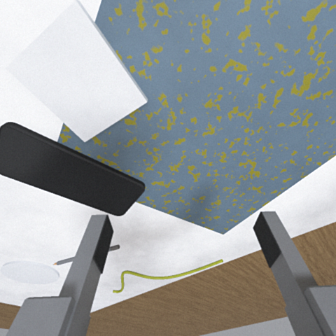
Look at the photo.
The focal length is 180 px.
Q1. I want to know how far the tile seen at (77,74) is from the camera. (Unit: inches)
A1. around 5.6 in

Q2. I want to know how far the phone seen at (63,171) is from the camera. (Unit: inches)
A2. around 7.8 in

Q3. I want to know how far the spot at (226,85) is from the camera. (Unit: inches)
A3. around 5.9 in

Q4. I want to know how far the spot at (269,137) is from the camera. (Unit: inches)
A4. around 7.1 in

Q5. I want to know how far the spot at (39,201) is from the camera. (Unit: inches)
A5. around 9.6 in

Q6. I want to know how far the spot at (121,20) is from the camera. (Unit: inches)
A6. around 5.0 in

